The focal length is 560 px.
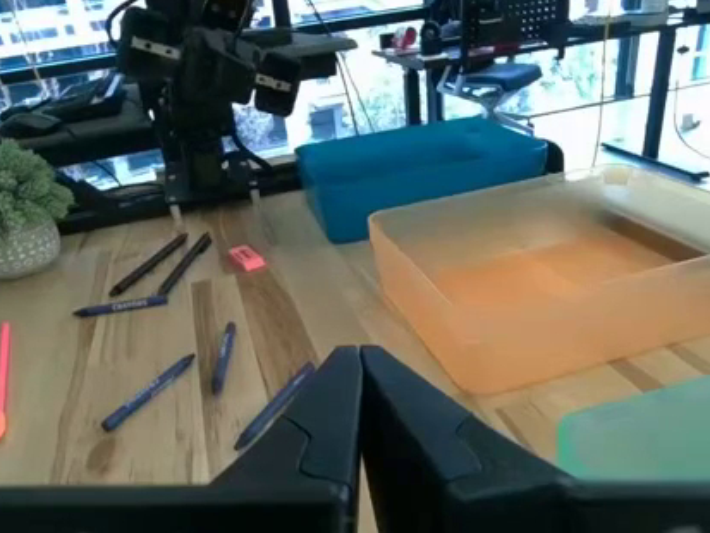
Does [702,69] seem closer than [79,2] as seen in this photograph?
No

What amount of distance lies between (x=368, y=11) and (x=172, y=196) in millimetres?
3004

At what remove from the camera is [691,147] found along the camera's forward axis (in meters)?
3.497

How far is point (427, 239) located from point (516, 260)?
0.091m

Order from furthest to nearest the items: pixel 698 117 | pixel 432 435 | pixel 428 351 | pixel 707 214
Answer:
pixel 698 117 → pixel 707 214 → pixel 428 351 → pixel 432 435

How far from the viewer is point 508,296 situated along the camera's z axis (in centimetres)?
47.3

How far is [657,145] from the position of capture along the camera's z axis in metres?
3.461

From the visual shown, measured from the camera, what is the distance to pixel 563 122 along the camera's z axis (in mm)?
3624

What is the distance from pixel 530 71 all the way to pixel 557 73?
18.8 centimetres

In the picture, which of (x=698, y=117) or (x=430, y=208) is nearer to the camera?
(x=430, y=208)

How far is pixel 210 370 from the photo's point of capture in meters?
0.411

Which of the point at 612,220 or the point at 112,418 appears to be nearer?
the point at 112,418

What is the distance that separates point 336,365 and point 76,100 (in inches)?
49.09

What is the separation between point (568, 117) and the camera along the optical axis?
142.54 inches

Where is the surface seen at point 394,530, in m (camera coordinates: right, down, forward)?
(0.006, 0.038, 0.080)

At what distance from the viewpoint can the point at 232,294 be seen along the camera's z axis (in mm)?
516

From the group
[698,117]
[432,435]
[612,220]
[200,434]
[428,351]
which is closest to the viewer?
[432,435]

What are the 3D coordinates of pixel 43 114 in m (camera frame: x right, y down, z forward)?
(-0.615, -0.301, 1.055)

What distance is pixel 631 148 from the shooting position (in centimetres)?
366.0

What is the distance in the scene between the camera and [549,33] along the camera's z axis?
2536 mm

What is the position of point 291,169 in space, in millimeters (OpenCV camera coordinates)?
(-91, -137, 788)

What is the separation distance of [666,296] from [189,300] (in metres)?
0.382

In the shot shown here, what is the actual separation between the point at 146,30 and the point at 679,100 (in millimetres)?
4043
